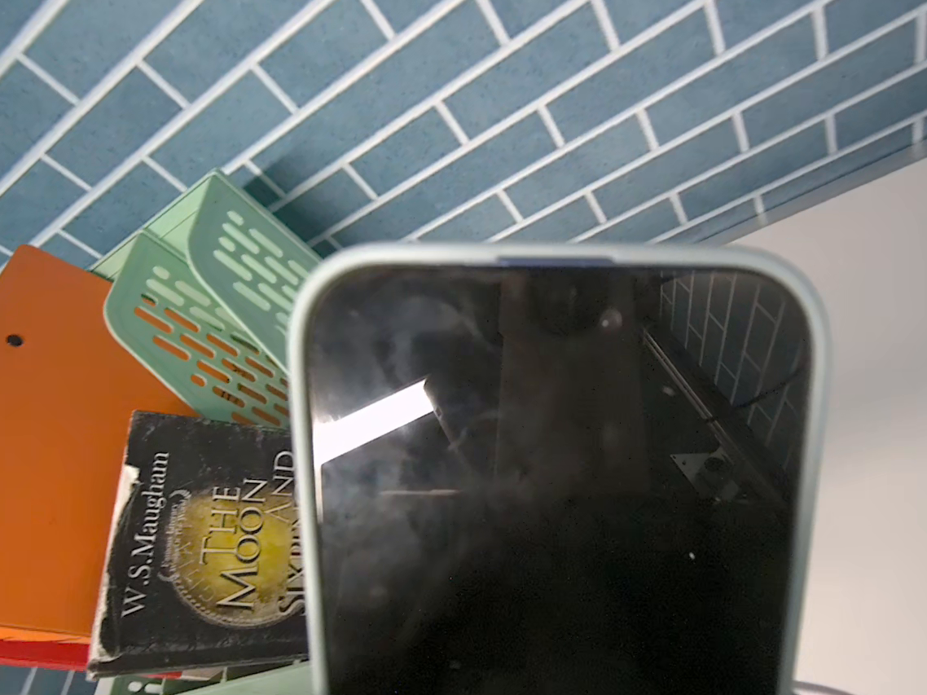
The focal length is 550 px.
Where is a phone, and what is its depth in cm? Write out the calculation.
Location: (523, 487)
Endpoints: (304, 560), (806, 560)
Span in pixels = 806 - 304 = 502 px
True span ≈ 7.2 cm
Distance = focal length · true span / span in pixels = 550 · 7.2 / 502 = 7.9 cm
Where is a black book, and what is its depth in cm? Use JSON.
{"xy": [203, 579], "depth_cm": 35.6}
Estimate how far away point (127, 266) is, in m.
0.375
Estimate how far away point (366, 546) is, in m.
0.079
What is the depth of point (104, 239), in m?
0.474
